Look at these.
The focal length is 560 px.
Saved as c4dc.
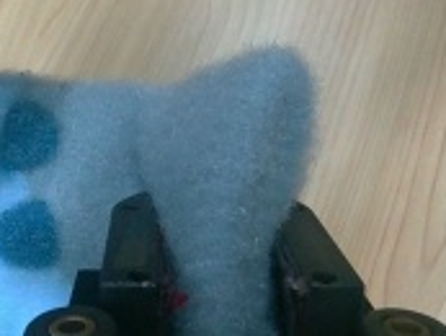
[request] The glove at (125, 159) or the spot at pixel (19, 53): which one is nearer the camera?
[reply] the glove at (125, 159)
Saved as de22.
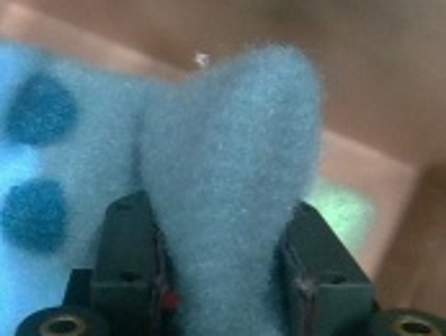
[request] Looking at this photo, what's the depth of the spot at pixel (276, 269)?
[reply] about 8.6 centimeters
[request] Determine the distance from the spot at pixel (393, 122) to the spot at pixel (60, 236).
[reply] about 8.7 centimeters
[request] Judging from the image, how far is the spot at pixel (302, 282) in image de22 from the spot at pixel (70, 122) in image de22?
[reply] about 5.3 centimeters
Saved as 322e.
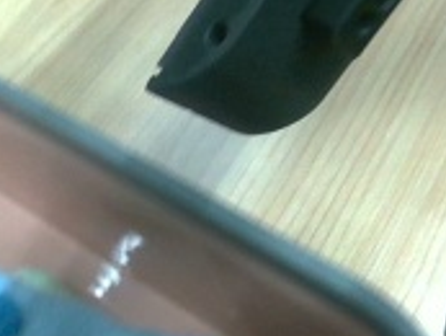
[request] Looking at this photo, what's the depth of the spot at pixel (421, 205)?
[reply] about 22.8 centimeters
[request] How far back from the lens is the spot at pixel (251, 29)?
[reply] about 6.9 centimeters
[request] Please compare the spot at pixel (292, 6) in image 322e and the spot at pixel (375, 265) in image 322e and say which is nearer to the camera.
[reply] the spot at pixel (292, 6) in image 322e
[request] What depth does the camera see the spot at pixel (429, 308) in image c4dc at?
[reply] about 21.5 centimeters
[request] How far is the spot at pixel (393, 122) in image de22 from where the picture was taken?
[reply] about 14.6 centimeters
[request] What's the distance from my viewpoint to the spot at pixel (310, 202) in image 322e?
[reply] about 22.9 centimeters
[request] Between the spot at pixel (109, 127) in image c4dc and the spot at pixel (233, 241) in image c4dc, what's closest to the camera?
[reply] the spot at pixel (233, 241) in image c4dc
